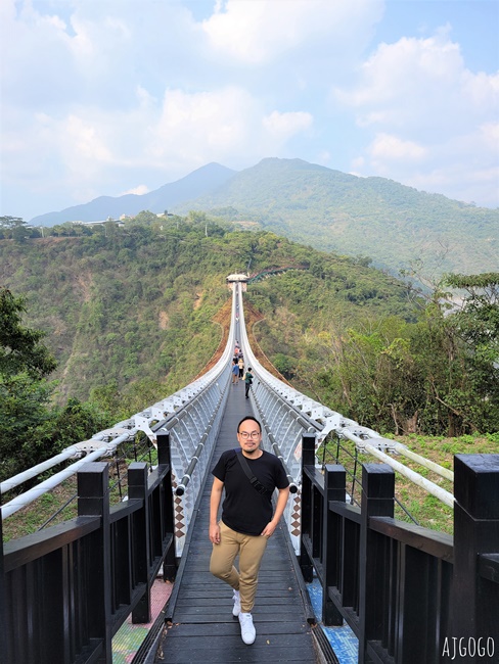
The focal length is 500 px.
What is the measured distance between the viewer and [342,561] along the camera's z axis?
229cm

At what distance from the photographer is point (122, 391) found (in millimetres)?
35750

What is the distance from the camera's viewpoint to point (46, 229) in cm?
6781

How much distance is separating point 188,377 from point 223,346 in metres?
3.44

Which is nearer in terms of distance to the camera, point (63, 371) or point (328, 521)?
point (328, 521)

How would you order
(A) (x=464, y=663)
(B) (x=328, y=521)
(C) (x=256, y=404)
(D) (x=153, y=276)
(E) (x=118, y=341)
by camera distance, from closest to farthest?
1. (A) (x=464, y=663)
2. (B) (x=328, y=521)
3. (C) (x=256, y=404)
4. (E) (x=118, y=341)
5. (D) (x=153, y=276)

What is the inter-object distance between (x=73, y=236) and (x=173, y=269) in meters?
16.8

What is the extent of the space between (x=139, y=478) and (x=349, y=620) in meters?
1.18

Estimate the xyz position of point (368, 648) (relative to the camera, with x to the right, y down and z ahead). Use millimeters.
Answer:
(455, 1207, 1892)

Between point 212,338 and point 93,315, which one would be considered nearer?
point 212,338

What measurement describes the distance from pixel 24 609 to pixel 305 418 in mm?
2716

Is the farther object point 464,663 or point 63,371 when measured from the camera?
point 63,371

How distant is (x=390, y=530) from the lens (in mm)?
1718

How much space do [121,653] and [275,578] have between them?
49.6 inches

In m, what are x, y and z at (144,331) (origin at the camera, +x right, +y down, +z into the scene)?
(-9.81, -0.05, 46.41)

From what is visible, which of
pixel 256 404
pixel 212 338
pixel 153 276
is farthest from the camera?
pixel 153 276

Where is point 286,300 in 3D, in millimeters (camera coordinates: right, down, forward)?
(3512, -2935, 46656)

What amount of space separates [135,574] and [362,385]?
12337mm

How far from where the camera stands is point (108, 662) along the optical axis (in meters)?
1.93

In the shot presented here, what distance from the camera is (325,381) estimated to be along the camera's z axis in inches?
744

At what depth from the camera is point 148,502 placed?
8.84 ft

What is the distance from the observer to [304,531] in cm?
333

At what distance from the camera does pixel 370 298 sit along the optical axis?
4394 centimetres
